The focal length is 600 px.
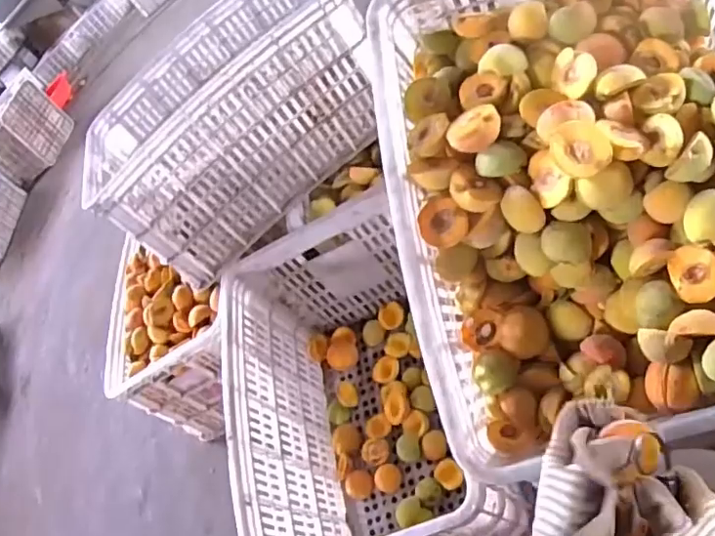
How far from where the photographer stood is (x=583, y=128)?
461 millimetres

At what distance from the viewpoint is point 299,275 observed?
1055mm

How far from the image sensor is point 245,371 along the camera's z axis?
94.9 cm

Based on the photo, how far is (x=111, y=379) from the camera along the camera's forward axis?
46.21 inches

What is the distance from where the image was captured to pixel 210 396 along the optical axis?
1.21m

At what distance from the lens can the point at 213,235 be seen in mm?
1047

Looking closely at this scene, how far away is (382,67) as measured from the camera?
1.935ft
